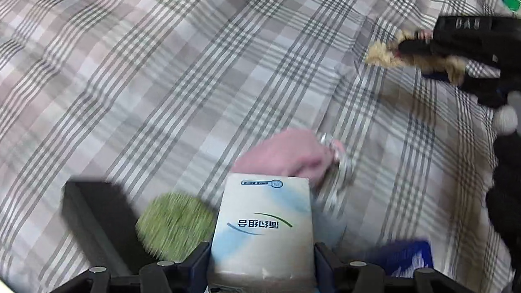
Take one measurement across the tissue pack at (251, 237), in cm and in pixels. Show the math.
Actual size ~ 4.5 cm
Edges: (214, 234), (313, 243)
Size in the image = sqrt((313 - 214)**2 + (243 - 234)**2) = 99 px
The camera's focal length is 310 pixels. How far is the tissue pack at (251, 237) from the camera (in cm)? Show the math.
Distance from the camera = focal length * actual size / size in the image = 310 * 4.5 / 99 = 14.1 cm
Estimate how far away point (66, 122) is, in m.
0.295
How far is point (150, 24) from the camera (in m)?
0.340
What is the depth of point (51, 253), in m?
0.248
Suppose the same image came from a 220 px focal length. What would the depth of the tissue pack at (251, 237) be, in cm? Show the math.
Distance from the camera = focal length * actual size / size in the image = 220 * 4.5 / 99 = 10.0 cm
